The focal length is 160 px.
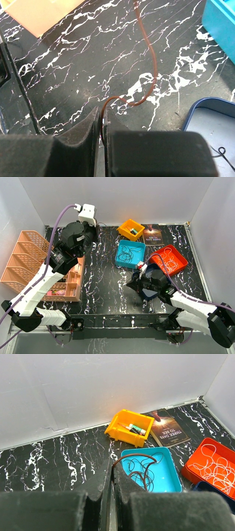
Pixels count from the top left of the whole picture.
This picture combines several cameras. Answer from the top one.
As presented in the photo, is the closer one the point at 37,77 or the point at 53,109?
the point at 53,109

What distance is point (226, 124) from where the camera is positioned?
0.206 meters

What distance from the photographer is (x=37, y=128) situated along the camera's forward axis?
0.287m

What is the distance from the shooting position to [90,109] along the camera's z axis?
0.882 feet

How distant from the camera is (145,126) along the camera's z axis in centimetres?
23.4

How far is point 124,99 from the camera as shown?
0.844 ft

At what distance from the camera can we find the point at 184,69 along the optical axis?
246mm

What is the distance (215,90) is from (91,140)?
0.199 metres

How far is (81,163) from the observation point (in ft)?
0.215

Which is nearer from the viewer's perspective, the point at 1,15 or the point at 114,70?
the point at 114,70

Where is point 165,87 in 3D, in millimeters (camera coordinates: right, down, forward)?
(73, -2, 245)

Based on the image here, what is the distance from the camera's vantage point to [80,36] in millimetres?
329

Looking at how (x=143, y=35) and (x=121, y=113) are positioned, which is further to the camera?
(x=143, y=35)

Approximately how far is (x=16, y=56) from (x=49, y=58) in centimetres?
10.2

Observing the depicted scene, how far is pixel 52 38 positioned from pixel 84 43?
0.089 m

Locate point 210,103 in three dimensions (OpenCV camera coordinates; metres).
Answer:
(0.108, 0.017, 0.188)

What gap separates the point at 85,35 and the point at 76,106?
150 millimetres
